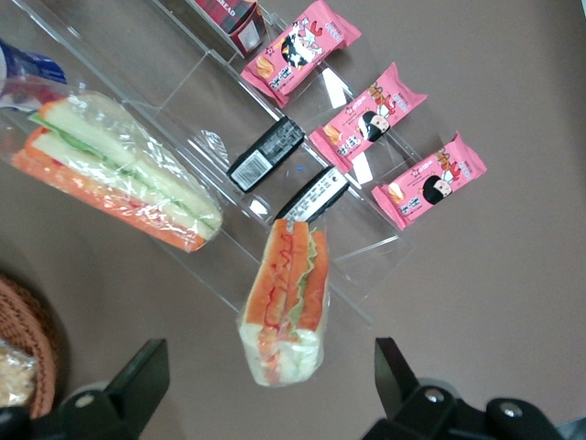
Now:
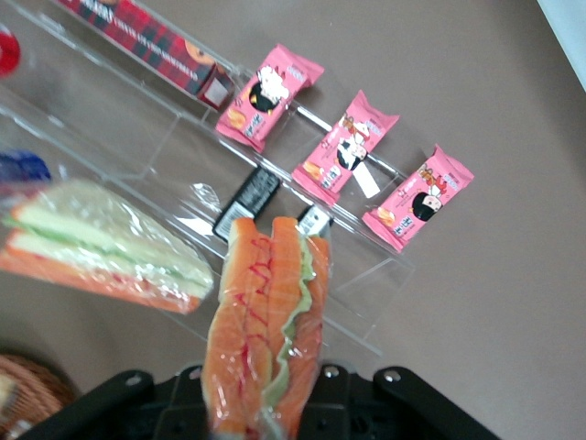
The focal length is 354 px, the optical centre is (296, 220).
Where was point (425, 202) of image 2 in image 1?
[436, 185]
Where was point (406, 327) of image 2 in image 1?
[391, 305]
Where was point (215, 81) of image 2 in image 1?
[251, 23]
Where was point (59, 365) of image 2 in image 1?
[41, 289]
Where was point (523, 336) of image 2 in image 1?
[498, 331]
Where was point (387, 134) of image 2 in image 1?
[411, 112]
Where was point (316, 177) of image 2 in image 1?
[334, 142]
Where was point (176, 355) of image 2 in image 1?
[162, 297]
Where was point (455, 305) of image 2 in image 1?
[441, 292]
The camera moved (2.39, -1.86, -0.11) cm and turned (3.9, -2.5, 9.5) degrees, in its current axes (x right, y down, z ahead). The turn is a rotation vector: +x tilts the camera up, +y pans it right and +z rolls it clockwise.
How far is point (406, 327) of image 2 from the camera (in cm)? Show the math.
In image 1: (391, 305)
Lens distortion: small
With the camera's turn undone = (391, 305) rotated by (-3.9, 2.5, -9.5) degrees = (425, 313)
Shift in x = 425 - 406 = 19 px
Pixels from centre = 425 - 296 = 129 px
Depth = (focal length · move right - pixels from centre · move ahead) / shift = (354 · 2.39 - 129 · (-0.11)) / 19 = (846.06 - (-14.19)) / 19 = 860.25 / 19 = 45.3 cm
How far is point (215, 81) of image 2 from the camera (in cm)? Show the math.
In image 1: (251, 23)
Lens distortion: small
With the camera's turn undone = (251, 23) rotated by (-3.9, 2.5, -9.5) degrees = (239, 63)
Shift in x = 239 - 215 = 24 px
Pixels from centre = 239 - 296 = -57 px
Depth = (focal length · move right - pixels from centre · move ahead) / shift = (354 · 2.39 - (-57) · (-0.11)) / 24 = (846.06 - 6.27) / 24 = 839.79 / 24 = 35.0 cm
